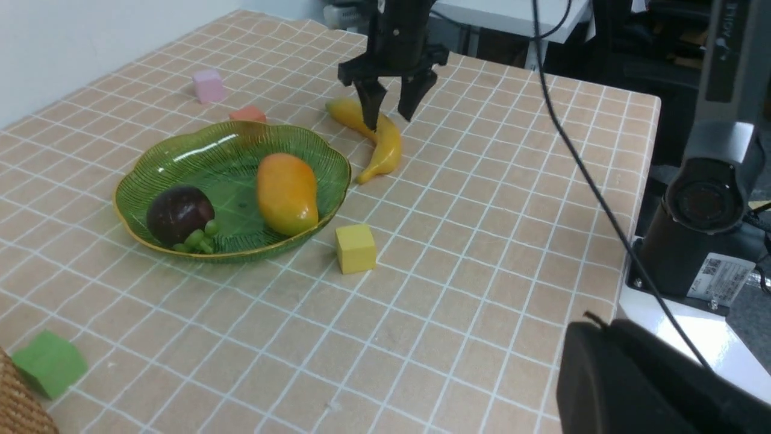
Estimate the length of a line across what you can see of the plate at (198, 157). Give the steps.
Physical span ≈ 25.5 cm
Edges: (114, 191), (346, 191)
Span in the image = 346 − 114 = 232 px
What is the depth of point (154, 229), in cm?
53.6
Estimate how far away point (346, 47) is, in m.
1.037
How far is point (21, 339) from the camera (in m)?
0.495
